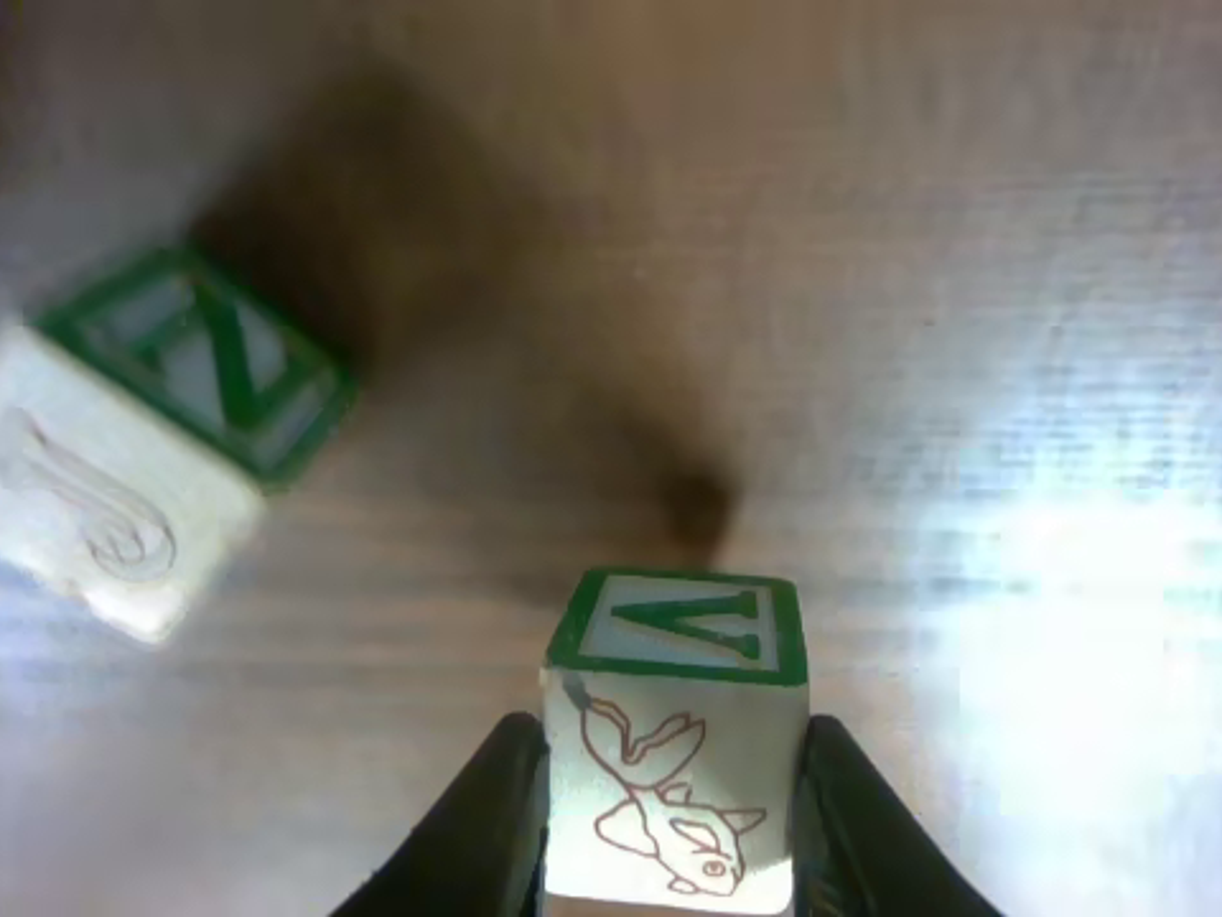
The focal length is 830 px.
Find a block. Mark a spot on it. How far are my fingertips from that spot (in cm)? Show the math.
Where the fingertips would meet: at (665, 759), depth ~ 9.5 cm
Block: at (678, 691), depth ~ 8.3 cm
Ahead = object depth - fingertip depth = 8.3 - 9.5 = -1.2 cm
Right of the fingertips ~ 0.1 cm
Down from the fingertips ~ -1.1 cm
Total distance = sqrt(ahead**2 + right**2 + down**2) = sqrt((-1.2)**2 + 0.1**2 + (-1.1)**2) = 1.6 cm
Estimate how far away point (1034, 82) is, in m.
0.094
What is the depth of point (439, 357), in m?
0.113
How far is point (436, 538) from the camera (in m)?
0.128
